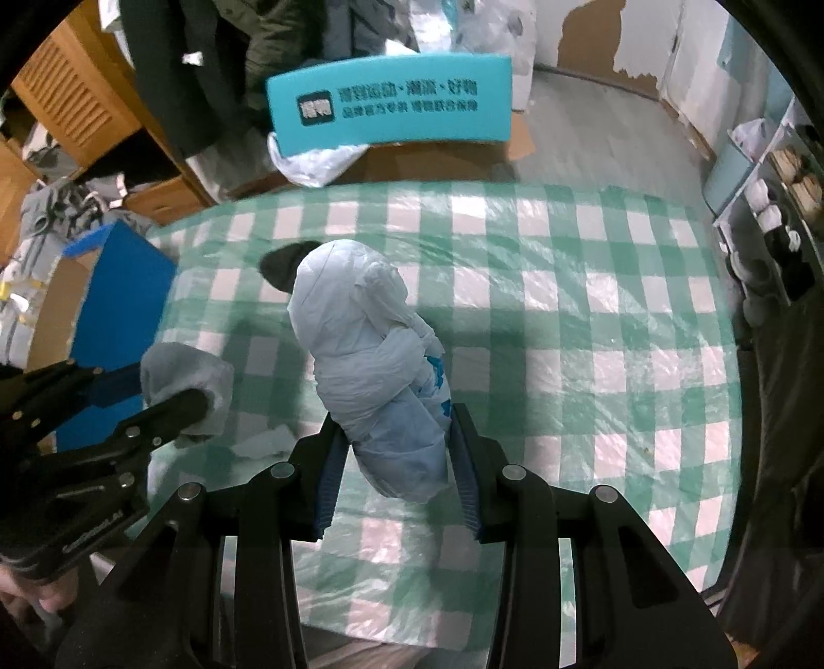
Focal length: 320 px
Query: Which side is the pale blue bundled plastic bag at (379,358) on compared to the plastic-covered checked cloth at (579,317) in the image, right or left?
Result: Left.
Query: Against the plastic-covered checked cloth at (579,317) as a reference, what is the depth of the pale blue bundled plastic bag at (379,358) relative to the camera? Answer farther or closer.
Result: Closer.
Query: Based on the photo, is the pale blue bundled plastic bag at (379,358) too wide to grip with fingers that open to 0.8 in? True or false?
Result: True.
